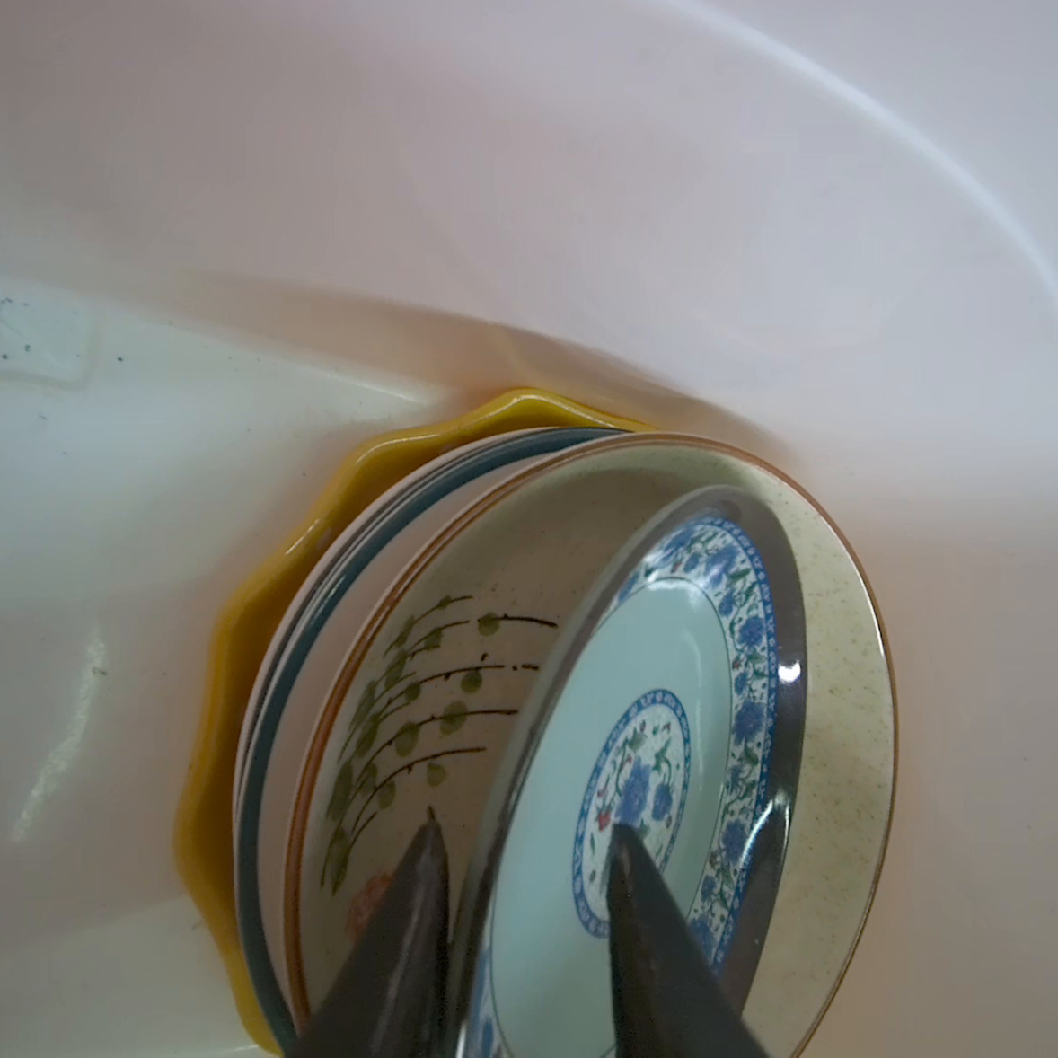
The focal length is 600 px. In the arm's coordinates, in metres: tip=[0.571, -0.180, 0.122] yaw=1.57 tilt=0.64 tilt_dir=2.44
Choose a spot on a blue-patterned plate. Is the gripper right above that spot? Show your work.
Blue-patterned plate: at (658, 690)
Going straight down, the gripper lands at: (435, 755)
Offset right in the image ≈ 0.056 m
Offset up in the image ≈ 0.008 m
Image right, in the arm's axes = (cos(yaw), sin(yaw)) = (cos(1.57), sin(1.57)) = (0.001, 1.000)
Image up, in the arm's axes = (-sin(yaw), cos(yaw)) = (-1.000, 0.001)
Move = offset right × image right + offset up × image up = 0.056 × (0.001, 1.000) + 0.008 × (-1.000, 0.001) = (-0.008, 0.056) m
New position = tip + move = (0.571, -0.180) + (-0.008, 0.056) = (0.563, -0.124) m
Length of the move = √((-0.008)² + 0.056²) = 0.057 m
Lined up (within 0.02 m)? 0.057 ≥ 0.02, so no
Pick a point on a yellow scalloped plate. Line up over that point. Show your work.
Yellow scalloped plate: at (229, 634)
Going straight down, the gripper lands at: (435, 755)
Offset right in the image ≈ -0.041 m
Offset up in the image ≈ 0.023 m
Image right, in the arm's axes = (cos(yaw), sin(yaw)) = (cos(1.57), sin(1.57)) = (0.001, 1.000)
Image up, in the arm's axes = (-sin(yaw), cos(yaw)) = (-1.000, 0.001)
Move = offset right × image right + offset up × image up = -0.041 × (0.001, 1.000) + 0.023 × (-1.000, 0.001) = (-0.023, -0.041) m
New position = tip + move = (0.571, -0.180) + (-0.023, -0.041) = (0.548, -0.221) m
Length of the move = √((-0.023)² + (-0.041)²) = 0.047 m
Lined up before the move (within 0.02 m)? 0.047 ≥ 0.02, so no
